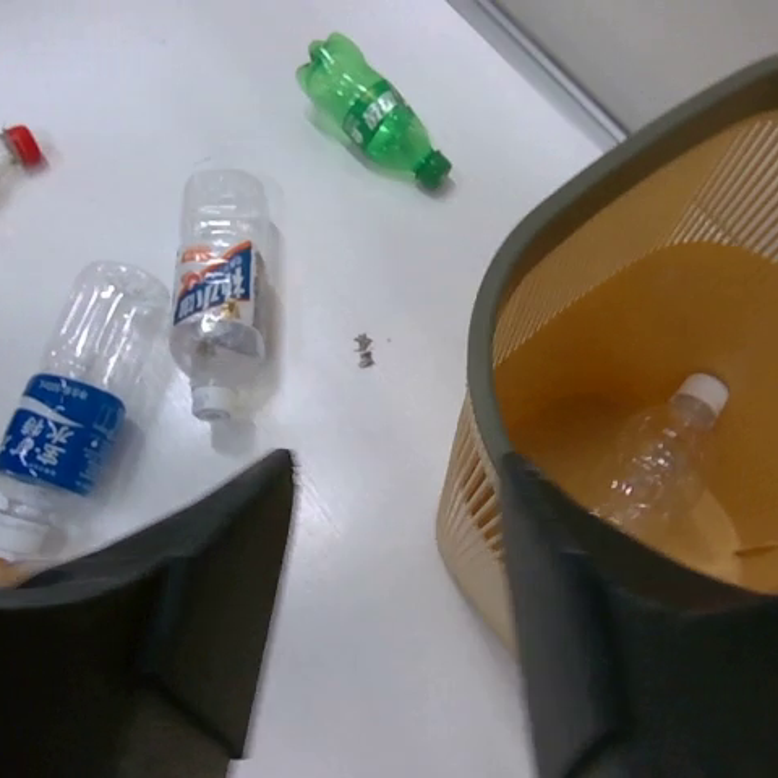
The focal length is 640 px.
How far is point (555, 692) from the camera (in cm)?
9.1
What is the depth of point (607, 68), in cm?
62.3
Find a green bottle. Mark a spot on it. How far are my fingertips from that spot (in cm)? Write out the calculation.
Where the fingertips would meet: at (394, 466), depth ≈ 14.9 cm
Green bottle: at (342, 85), depth ≈ 55.1 cm
Ahead = object depth - fingertip depth = 55.1 - 14.9 = 40.2 cm
Right of the fingertips ≈ -6.1 cm
Down from the fingertips ≈ -28.0 cm
Straight-line distance = sqrt(ahead^2 + right^2 + down^2) = sqrt(40.2^2 + (-6.1)^2 + (-28.0)^2) = 49.4 cm
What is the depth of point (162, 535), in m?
0.093
